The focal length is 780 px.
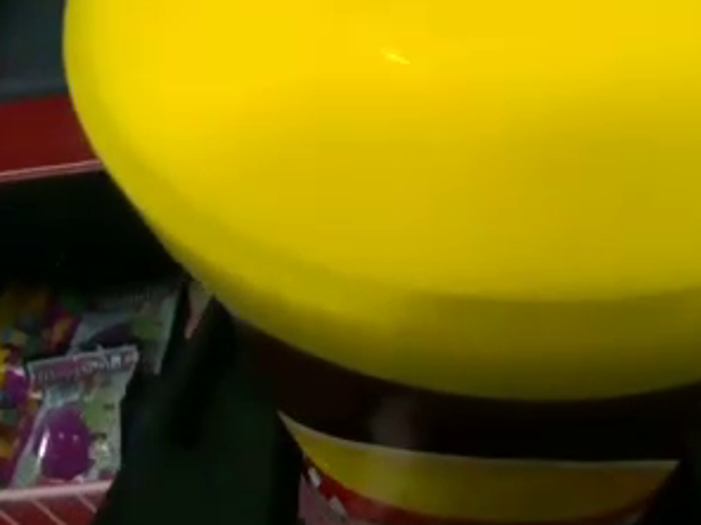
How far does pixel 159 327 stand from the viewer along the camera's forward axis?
82.0 cm

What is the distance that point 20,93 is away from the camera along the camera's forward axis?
40.1 cm

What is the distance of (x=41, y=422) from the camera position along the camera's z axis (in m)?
0.740

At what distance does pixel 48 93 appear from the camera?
397 mm

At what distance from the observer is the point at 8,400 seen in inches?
30.61

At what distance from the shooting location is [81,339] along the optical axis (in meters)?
0.827

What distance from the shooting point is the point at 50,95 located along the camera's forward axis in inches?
15.64
